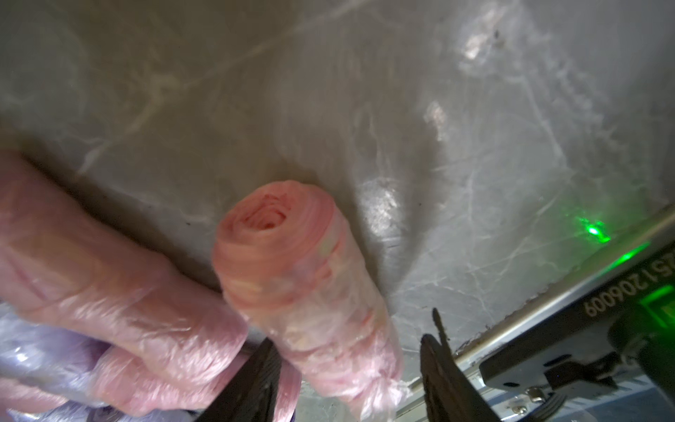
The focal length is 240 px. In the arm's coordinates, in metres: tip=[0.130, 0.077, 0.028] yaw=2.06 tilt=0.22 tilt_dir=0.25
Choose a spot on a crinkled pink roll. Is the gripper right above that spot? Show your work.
Crinkled pink roll: pixel (83, 282)
Going straight down, the gripper lands at: (346, 347)
Gap right in the picture ≈ -0.086 m
Gap up in the picture ≈ 0.034 m
Picture right, in the arm's axes = (cos(yaw), sin(yaw)) = (cos(2.06), sin(2.06)) = (-0.470, 0.883)
Picture up, in the arm's axes = (-sin(yaw), cos(yaw)) = (-0.883, -0.470)
Move = gap right × picture right + gap up × picture up = -0.086 × (-0.470, 0.883) + 0.034 × (-0.883, -0.470) = (0.010, -0.092) m
Target = tip + move = (0.130, 0.077) + (0.010, -0.092) = (0.140, -0.015) m
Distance to move = √(0.010² + (-0.092)²) = 0.093 m
Lined up (within 0.02 m)? 0.093 ≥ 0.02, so no
